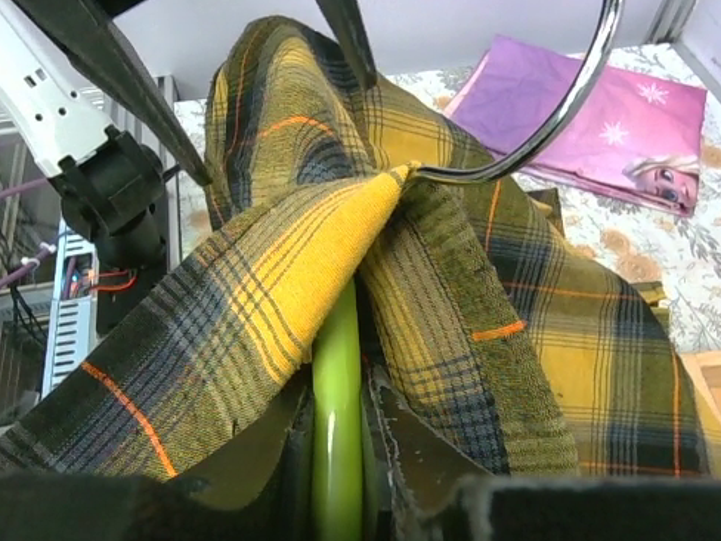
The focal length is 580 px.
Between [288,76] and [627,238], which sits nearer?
[288,76]

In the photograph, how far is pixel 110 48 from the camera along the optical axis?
0.564 feet

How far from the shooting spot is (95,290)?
57.5cm

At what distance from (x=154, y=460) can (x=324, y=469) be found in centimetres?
4.5

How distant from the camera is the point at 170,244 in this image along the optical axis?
60.8cm

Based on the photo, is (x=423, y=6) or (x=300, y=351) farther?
(x=423, y=6)

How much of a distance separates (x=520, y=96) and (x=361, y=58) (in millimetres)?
595

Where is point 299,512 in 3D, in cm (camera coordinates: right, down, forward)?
(-0.9, 3.6, 8.3)

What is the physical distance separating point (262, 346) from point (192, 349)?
0.021 meters

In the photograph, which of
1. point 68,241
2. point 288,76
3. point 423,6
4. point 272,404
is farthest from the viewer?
point 423,6

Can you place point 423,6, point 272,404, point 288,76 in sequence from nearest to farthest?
1. point 272,404
2. point 288,76
3. point 423,6

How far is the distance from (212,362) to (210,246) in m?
0.028

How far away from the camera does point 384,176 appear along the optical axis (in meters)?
0.125

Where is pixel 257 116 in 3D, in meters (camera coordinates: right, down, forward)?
(-0.033, -0.050, 0.188)

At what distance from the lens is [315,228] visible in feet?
0.405

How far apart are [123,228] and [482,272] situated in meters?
0.466

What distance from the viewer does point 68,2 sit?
0.164 meters

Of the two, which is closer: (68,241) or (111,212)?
(111,212)

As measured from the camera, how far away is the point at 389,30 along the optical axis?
80.4 centimetres

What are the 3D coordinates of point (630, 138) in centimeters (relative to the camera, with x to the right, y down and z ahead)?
(32.2, -15.8, 70.4)

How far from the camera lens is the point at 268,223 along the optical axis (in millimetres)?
133

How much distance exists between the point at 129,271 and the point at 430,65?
53.3 cm

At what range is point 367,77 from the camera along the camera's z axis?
7.94 inches
